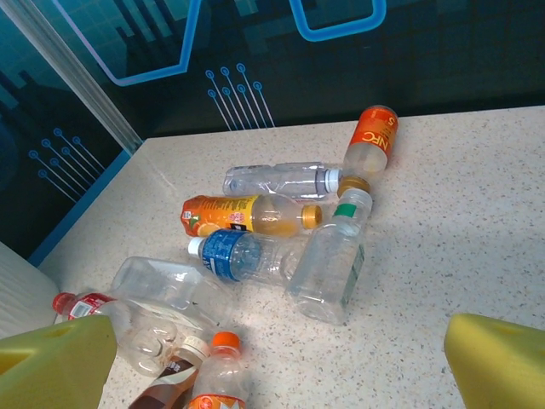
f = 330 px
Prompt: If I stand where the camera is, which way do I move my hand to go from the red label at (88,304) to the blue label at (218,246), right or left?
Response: right

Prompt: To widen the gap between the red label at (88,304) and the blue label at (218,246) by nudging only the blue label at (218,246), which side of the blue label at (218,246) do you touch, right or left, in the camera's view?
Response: left

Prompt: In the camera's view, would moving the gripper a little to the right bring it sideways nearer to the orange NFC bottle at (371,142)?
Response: yes

